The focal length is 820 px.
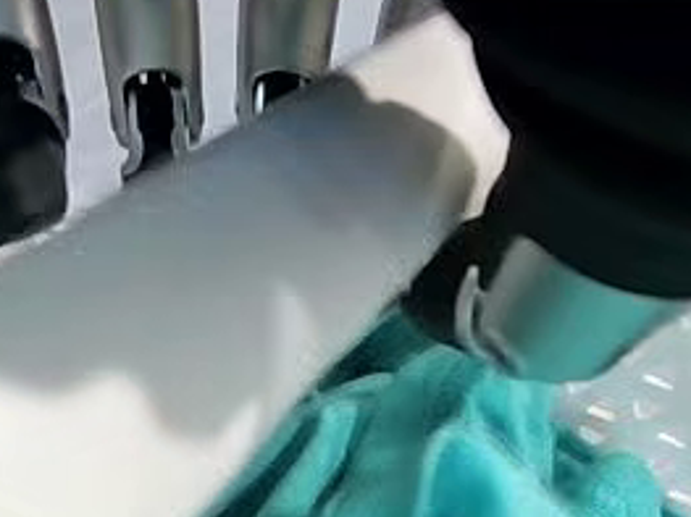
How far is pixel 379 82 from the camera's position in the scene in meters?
0.102

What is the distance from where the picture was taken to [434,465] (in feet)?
0.370

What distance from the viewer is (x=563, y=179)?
74mm

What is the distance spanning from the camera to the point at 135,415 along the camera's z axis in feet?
0.209

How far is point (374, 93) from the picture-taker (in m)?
0.101

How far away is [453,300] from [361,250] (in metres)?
0.015

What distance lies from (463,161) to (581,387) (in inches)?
4.13

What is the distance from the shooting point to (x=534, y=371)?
10.0 centimetres

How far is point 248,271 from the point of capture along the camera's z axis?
0.076 metres

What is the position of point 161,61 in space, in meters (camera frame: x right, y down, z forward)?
(-0.032, -0.034, 0.136)

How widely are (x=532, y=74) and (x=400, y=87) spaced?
0.039 m

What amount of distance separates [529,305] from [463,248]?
0.010 metres

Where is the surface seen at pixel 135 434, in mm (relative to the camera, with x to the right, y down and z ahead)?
(-17, 14, 63)

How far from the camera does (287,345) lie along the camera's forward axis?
2.95 inches

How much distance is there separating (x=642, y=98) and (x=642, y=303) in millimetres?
30

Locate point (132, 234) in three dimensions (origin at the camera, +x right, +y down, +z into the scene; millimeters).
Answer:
(-19, -2, 70)

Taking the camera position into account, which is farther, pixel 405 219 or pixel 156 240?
pixel 405 219

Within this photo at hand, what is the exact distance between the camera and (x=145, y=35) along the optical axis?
0.424 feet
